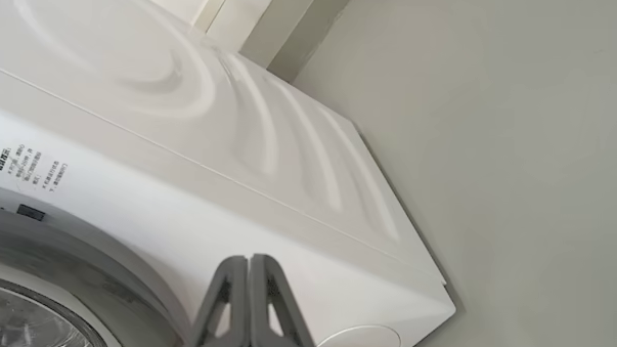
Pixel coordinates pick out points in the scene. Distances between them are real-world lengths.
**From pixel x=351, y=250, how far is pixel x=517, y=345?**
about 18.2 cm

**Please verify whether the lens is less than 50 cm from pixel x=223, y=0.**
no

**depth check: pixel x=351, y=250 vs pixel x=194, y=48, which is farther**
pixel x=194, y=48

